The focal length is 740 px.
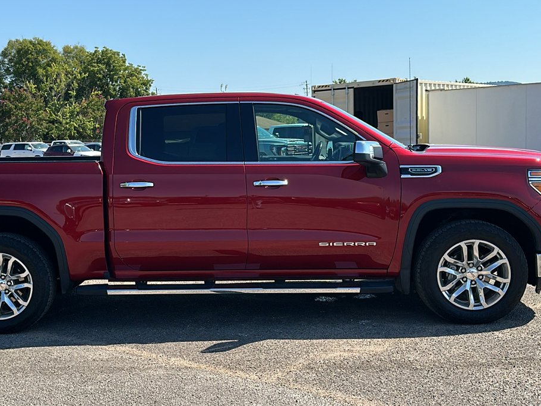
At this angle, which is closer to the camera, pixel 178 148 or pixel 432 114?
pixel 178 148

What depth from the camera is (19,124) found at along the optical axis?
5720 centimetres

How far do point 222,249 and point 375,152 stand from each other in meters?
1.40

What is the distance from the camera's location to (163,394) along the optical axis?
14.8 feet

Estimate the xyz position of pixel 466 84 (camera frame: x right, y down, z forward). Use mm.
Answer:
(5568, -3375, 21890)

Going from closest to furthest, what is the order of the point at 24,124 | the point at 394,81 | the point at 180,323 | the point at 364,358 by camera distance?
the point at 364,358 → the point at 180,323 → the point at 394,81 → the point at 24,124

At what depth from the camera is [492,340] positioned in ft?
18.8

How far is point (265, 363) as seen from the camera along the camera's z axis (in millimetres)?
5140

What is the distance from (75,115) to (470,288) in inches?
2438

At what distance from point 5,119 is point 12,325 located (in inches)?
2167

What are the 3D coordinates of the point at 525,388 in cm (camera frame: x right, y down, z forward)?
(153, 112, 464)

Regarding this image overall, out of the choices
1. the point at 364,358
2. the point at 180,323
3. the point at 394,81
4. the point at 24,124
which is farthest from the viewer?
the point at 24,124

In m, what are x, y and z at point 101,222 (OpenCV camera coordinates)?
(-1.34, 0.15, 5.79)

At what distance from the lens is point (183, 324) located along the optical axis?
6.22m

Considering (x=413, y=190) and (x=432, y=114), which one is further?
(x=432, y=114)

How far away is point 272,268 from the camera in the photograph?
236 inches

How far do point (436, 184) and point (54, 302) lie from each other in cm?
370

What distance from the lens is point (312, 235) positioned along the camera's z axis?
5893 millimetres

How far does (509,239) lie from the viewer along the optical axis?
605 cm

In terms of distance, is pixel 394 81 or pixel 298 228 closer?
pixel 298 228

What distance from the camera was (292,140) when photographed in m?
6.05

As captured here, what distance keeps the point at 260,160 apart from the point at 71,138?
5976 centimetres

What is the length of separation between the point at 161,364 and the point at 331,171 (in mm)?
1994
